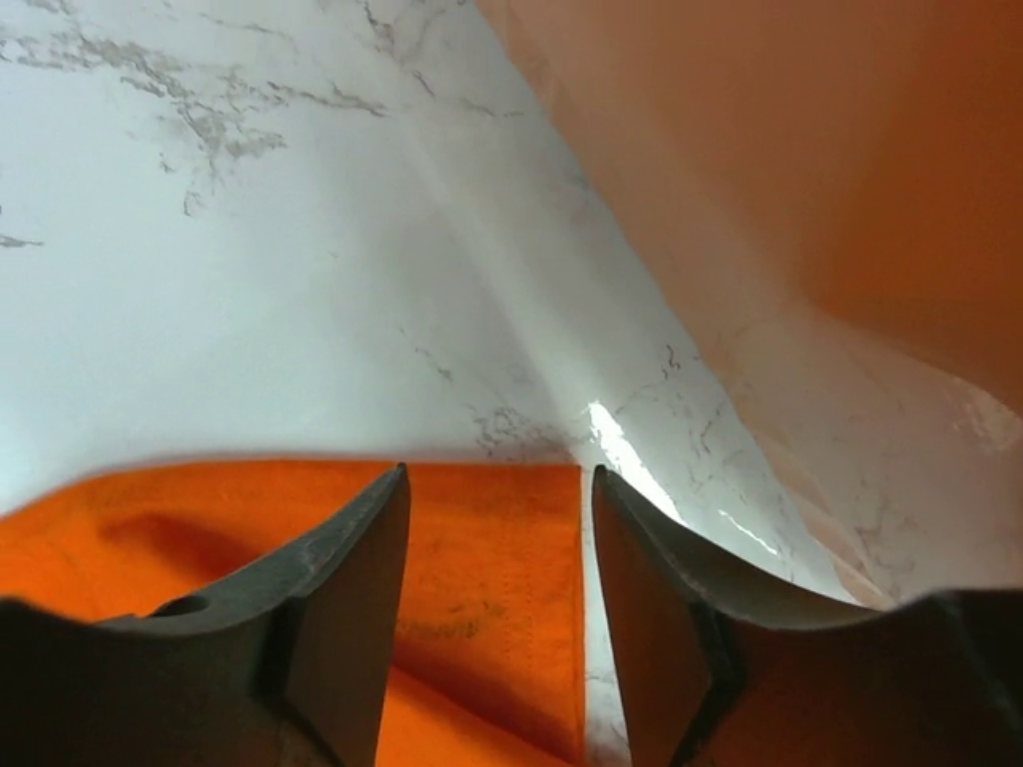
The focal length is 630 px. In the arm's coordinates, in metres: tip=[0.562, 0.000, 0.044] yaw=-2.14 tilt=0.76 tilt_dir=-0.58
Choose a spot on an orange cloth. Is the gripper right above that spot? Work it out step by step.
Orange cloth: at (485, 691)
Going straight down, the gripper lands at: (500, 448)
Gap right in the picture ≈ -0.005 m
Gap up in the picture ≈ -0.073 m
Picture right, in the arm's axes = (cos(yaw), sin(yaw)) = (cos(-2.14), sin(-2.14)) = (-0.539, -0.842)
Picture up, in the arm's axes = (-sin(yaw), cos(yaw)) = (0.842, -0.539)
Move = gap right × picture right + gap up × picture up = -0.005 × (-0.539, -0.842) + (-0.073) × (0.842, -0.539) = (-0.059, 0.044) m
New position = tip + move = (0.562, 0.000) + (-0.059, 0.044) = (0.503, 0.044) m
Length of the move = √((-0.059)² + 0.044²) = 0.074 m
Lined up (within 0.02 m)? 0.074 ≥ 0.02, so no
